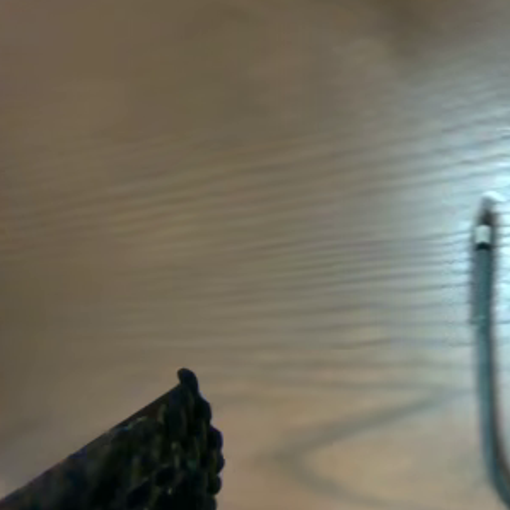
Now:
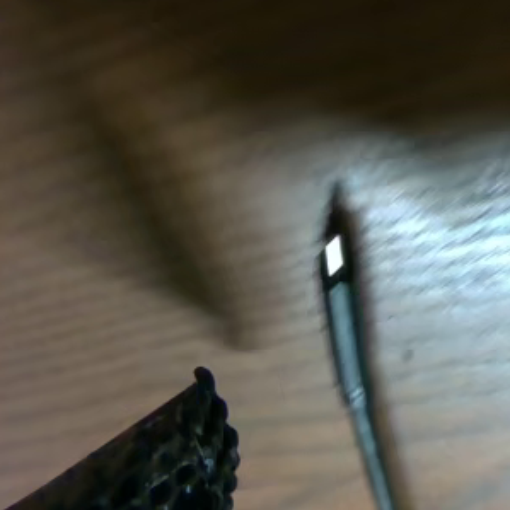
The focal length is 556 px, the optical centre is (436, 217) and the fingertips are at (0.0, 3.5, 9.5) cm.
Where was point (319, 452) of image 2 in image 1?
[447, 369]
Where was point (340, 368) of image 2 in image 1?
[473, 310]
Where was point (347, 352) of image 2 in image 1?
[479, 299]
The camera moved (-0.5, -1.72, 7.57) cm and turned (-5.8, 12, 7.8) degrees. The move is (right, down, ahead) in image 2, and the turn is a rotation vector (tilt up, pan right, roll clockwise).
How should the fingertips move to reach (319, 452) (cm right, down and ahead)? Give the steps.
Match in image 1: (447, 369)
Lens distortion: small
Without the rotation = (447, 369) rotated by (5.8, -12, -7.8) degrees = (347, 317)
Parallax in y = 317 - 452 = -135 px
Pixels from centre = 317 - 217 = 100 px
Depth = (focal length * move down - pixels from centre * move ahead) / parallax = (556 * (-1.72) - 100 * 7.57) / (-135) = (-956.32 - 757) / (-135) = -1713.32 / (-135) = 12.7 cm
Right of the camera = (x - centre x) * depth / focal length = (319 - 436) * 12.7 / 556 = -2.7 cm
Down from the camera = (y - centre y) * depth / focal length = (452 - 217) * 12.7 / 556 = 5.4 cm
From the fingertips = (right, down, depth) - fingertips = (-2.7, 5.4, 12.7) - (0.0, 3.5, 9.5) = (-2.7, 1.9, 3.2) cm
Between the fingers? no
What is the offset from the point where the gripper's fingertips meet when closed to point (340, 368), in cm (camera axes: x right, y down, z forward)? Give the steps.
Match in image 1: (473, 310)
Lens distortion: small
Without the rotation = (473, 310) rotated by (5.8, -12, -7.8) degrees = (365, 255)
Parallax in y = 255 - 368 = -113 px
Pixels from centre = 255 - 217 = 38 px
Depth = (focal length * move down - pixels from centre * move ahead) / parallax = (556 * (-1.72) - 38 * 7.57) / (-113) = (-956.32 - 287.66) / (-113) = -1243.98 / (-113) = 11.0 cm
Right of the camera = (x - centre x) * depth / focal length = (340 - 436) * 11.0 / 556 = -1.9 cm
Down from the camera = (y - centre y) * depth / focal length = (368 - 217) * 11.0 / 556 = 3.0 cm
From the fingertips = (right, down, depth) - fingertips = (-1.9, 3.0, 11.0) - (0.0, 3.5, 9.5) = (-1.9, -0.5, 1.5) cm
Between the fingers? no
